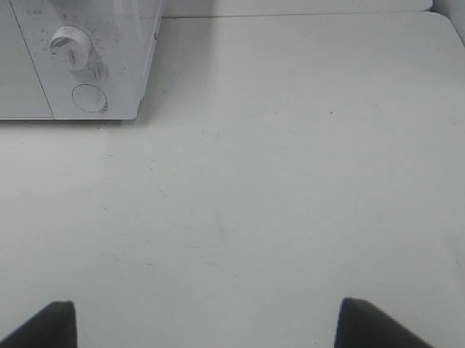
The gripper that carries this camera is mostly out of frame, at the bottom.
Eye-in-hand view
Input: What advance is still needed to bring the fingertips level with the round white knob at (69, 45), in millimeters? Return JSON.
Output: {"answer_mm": 367}
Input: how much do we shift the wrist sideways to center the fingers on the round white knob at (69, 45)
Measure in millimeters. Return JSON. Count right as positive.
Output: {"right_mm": -116}
